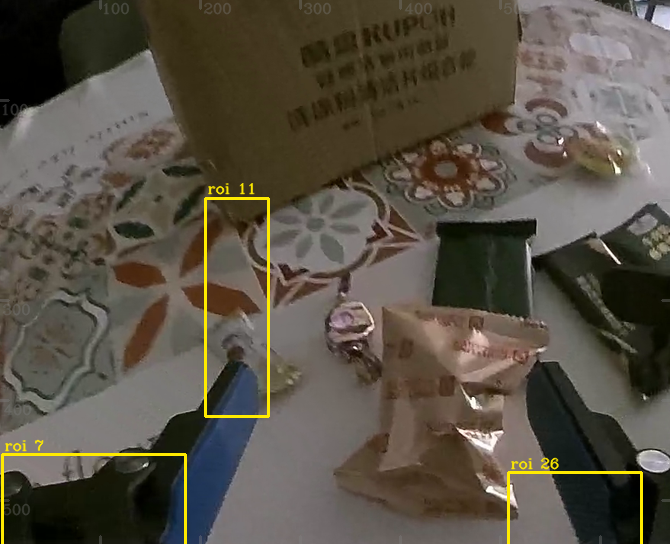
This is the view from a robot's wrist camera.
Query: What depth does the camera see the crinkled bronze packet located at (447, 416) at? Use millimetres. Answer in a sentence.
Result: The crinkled bronze packet located at (447, 416) sits about 142 mm away.
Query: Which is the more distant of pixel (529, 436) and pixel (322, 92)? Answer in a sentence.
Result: My answer is pixel (322, 92).
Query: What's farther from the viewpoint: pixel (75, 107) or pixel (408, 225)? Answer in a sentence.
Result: That's pixel (75, 107).
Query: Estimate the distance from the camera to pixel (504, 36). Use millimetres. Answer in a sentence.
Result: It's roughly 272 mm from the lens.
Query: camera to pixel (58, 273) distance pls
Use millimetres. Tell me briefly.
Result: Depth: 294 mm.
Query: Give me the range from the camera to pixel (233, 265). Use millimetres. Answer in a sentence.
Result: I'd estimate 263 mm.
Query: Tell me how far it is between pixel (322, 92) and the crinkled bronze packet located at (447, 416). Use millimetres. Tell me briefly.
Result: About 183 mm, straight-line.
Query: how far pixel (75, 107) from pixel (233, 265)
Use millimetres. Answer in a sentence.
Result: They're about 455 mm apart.
